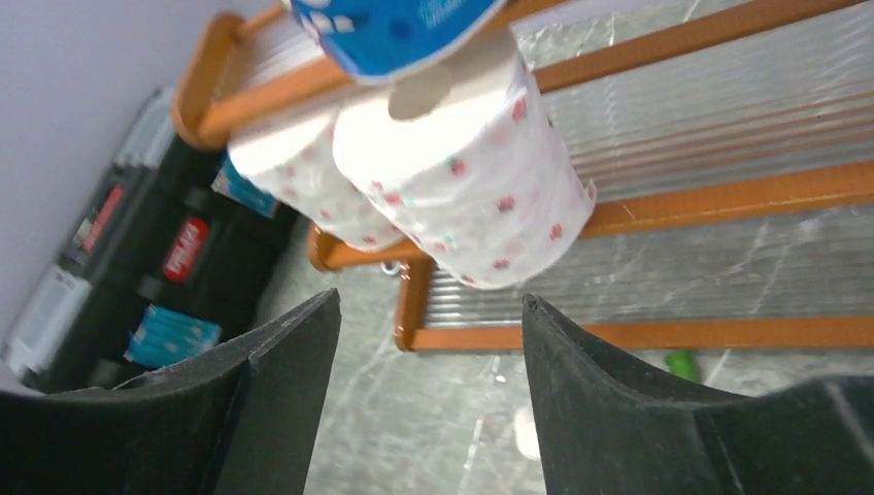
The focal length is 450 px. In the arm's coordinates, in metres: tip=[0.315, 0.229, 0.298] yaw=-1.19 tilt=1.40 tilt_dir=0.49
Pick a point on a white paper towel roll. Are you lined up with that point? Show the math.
White paper towel roll: at (450, 150)
Spot straight below the gripper: (619, 414)
Error right in the image ≈ 0.004 m
Error up in the image ≈ 0.071 m
Image right, in the arm's axes = (cos(yaw), sin(yaw)) = (cos(-1.19), sin(-1.19)) = (0.372, -0.928)
Image up, in the arm's axes = (-sin(yaw), cos(yaw)) = (0.928, 0.372)
Move = error right × image right + error up × image up = 0.004 × (0.372, -0.928) + 0.071 × (0.928, 0.372) = (0.067, 0.023) m
Goal = tip + move = (0.315, 0.229) + (0.067, 0.023) = (0.382, 0.252) m
Length of the move = √(0.067² + 0.023²) = 0.071 m
Lined up (within 0.02 m)? 0.071 ≥ 0.02, so no
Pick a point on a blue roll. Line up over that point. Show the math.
Blue roll: at (383, 38)
Spot straight below the gripper: (619, 414)
Error right in the image ≈ -0.003 m
Error up in the image ≈ 0.099 m
Image right, in the arm's axes = (cos(yaw), sin(yaw)) = (cos(-1.19), sin(-1.19)) = (0.372, -0.928)
Image up, in the arm's axes = (-sin(yaw), cos(yaw)) = (0.928, 0.372)
Move = error right × image right + error up × image up = -0.003 × (0.372, -0.928) + 0.099 × (0.928, 0.372) = (0.091, 0.040) m
Goal = tip + move = (0.315, 0.229) + (0.091, 0.040) = (0.406, 0.269) m
Length of the move = √(0.091² + 0.040²) = 0.099 m
Lined up before moving (within 0.02 m)? 0.099 ≥ 0.02, so no
